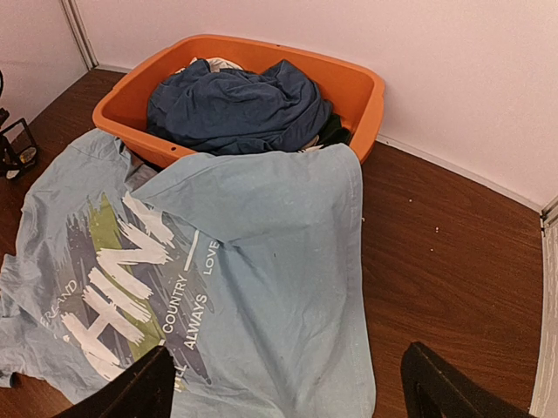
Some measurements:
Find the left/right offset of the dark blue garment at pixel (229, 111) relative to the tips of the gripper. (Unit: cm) Left 7.9 cm.
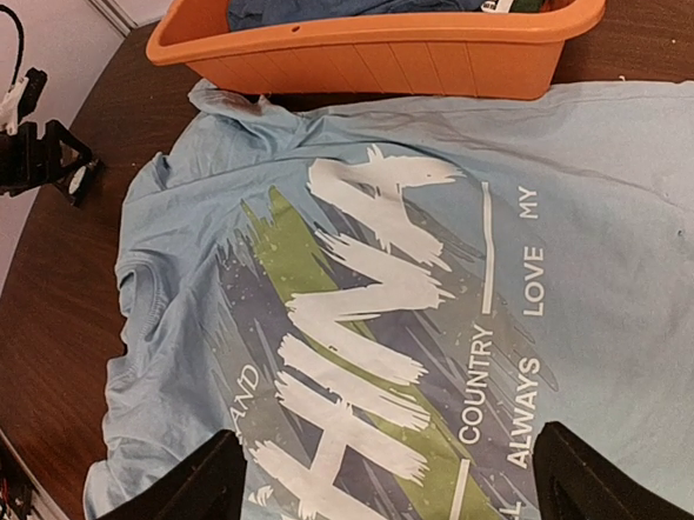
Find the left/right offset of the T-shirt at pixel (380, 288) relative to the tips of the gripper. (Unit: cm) Left 0.3 cm.
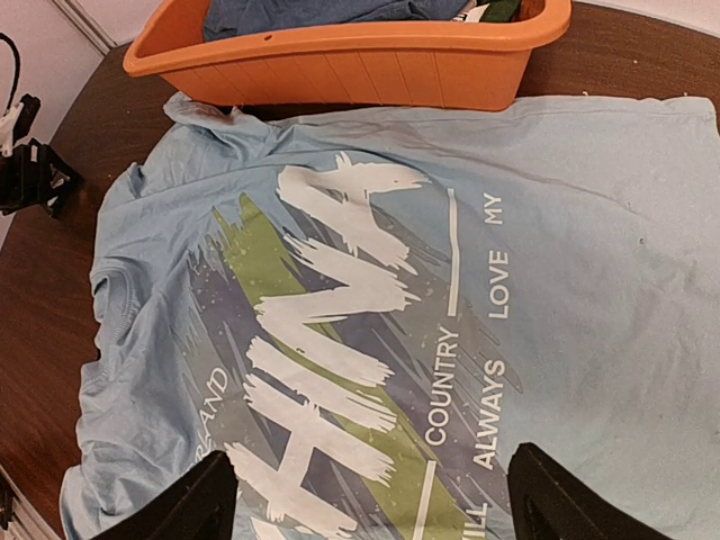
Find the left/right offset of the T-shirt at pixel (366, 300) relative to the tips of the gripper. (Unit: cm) Left 0.2 cm.
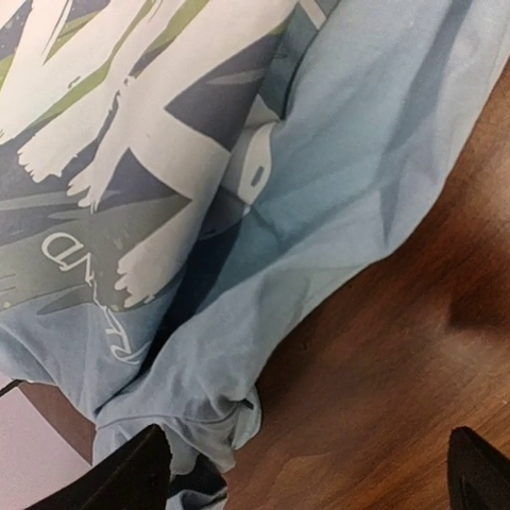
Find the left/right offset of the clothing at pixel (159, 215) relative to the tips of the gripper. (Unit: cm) Left 4.4 cm.
